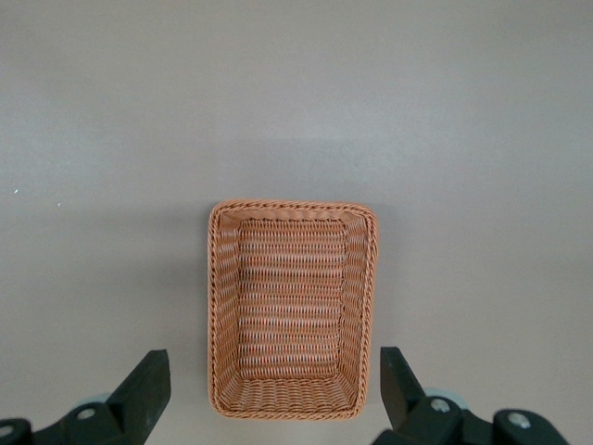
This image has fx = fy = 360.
Operator: Lateral offset, tool tip to the basket near (291, 263)?
Robot: In the left-right direction, the basket near (291, 263) is displaced from the claw by 0.1 in right.
Operator: If the gripper moves 7 in in the direction it points, is it still short of the basket near (291, 263), or not? Write 1 for yes and 0 for no.
Robot: 1
